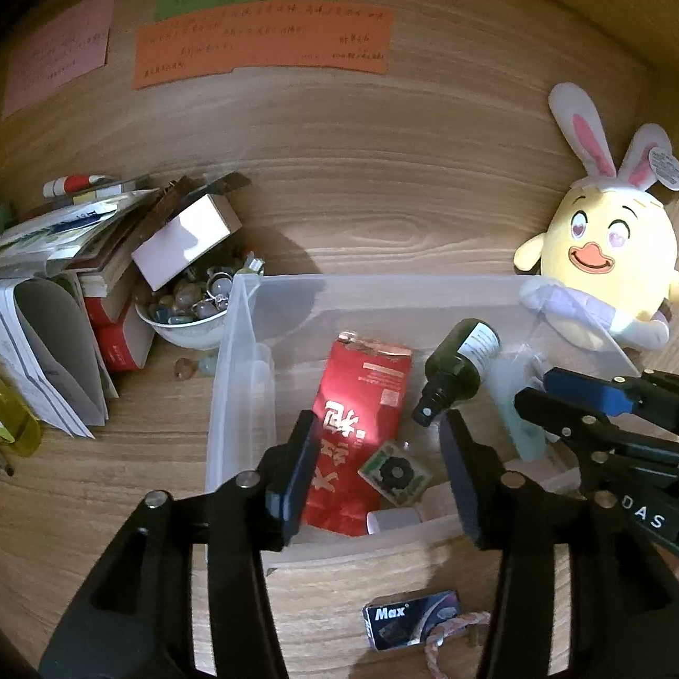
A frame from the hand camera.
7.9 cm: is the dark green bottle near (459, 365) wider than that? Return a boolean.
false
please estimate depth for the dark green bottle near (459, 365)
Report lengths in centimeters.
20.6 cm
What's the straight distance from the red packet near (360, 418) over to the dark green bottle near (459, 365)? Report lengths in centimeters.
7.2 cm
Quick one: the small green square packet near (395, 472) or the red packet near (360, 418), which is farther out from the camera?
the red packet
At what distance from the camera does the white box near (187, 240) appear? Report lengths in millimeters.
181 mm
